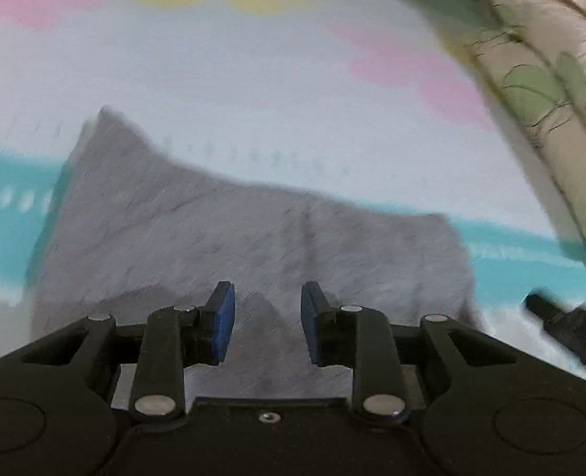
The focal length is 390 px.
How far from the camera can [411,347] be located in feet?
0.313

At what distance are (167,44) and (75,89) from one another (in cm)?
13.5

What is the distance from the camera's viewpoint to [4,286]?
0.197 meters

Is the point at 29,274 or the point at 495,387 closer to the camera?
the point at 495,387

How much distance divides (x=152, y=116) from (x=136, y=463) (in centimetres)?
33.2

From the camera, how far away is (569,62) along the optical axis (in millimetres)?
539

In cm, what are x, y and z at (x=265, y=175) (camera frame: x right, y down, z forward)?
(-2.5, -5.6, 34.3)

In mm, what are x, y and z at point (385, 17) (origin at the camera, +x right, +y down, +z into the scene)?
(205, -471, 710)

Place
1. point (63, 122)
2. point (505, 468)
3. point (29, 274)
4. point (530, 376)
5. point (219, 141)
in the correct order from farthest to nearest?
point (219, 141)
point (63, 122)
point (29, 274)
point (530, 376)
point (505, 468)

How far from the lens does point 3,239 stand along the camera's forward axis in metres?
0.213

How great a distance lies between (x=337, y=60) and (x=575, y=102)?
464 millimetres

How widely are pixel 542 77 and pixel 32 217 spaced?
84.8 centimetres

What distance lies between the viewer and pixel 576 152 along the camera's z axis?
0.528 meters

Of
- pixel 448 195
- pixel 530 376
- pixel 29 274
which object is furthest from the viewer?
pixel 448 195

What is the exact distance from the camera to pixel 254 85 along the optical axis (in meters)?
0.407

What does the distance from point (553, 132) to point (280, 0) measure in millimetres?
550

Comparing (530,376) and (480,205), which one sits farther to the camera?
(480,205)

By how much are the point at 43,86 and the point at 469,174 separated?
0.541 metres

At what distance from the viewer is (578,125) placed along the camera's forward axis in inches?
20.94

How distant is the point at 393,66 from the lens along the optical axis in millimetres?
586

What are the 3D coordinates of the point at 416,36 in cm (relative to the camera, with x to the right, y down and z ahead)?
(27.6, -43.6, 72.4)

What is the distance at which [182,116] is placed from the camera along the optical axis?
341mm
